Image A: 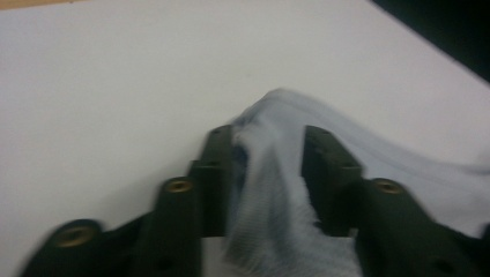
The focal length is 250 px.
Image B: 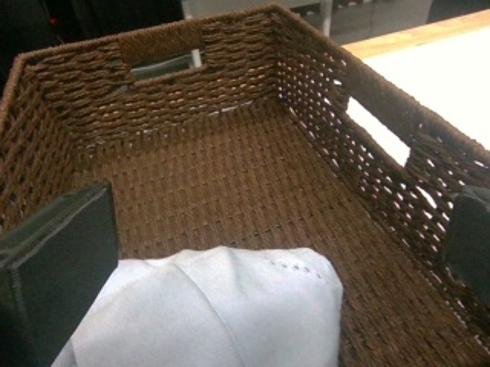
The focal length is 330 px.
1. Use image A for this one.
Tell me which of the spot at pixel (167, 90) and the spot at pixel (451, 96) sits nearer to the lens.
the spot at pixel (167, 90)
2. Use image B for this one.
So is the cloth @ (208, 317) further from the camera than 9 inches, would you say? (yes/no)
no
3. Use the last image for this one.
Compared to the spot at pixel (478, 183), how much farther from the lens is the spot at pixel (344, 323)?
about 1.9 inches
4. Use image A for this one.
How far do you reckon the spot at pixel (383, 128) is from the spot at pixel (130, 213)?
about 8.9 inches
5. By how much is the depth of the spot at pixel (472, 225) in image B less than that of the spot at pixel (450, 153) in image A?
6.5 inches
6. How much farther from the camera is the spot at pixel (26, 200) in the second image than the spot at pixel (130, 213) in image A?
3.3 inches
